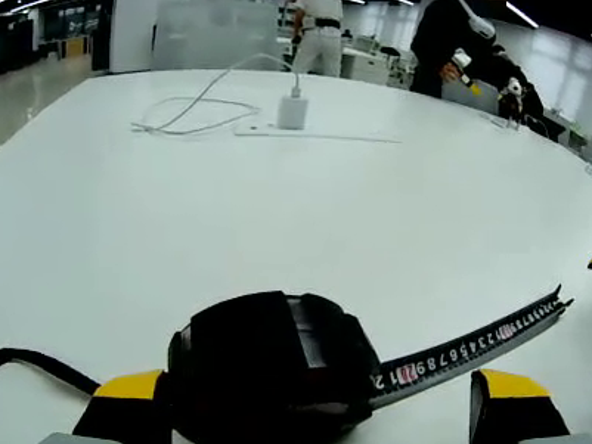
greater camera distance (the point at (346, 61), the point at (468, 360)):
the point at (346, 61)
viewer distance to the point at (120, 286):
197 mm
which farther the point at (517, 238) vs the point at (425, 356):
the point at (517, 238)
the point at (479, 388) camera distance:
83 mm
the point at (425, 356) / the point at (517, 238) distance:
264 mm
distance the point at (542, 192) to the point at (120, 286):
713 mm
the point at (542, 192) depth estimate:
498 mm
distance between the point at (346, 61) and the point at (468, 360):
3310 mm
